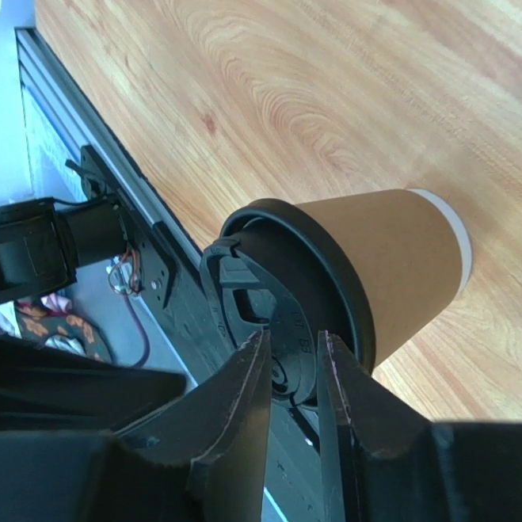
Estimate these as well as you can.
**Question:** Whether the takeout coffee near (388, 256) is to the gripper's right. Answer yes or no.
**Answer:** Yes

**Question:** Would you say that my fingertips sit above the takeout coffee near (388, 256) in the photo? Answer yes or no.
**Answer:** No

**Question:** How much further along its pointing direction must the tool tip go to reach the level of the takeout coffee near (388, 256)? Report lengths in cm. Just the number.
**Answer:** 5.2

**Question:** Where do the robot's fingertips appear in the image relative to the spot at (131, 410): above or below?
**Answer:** Above

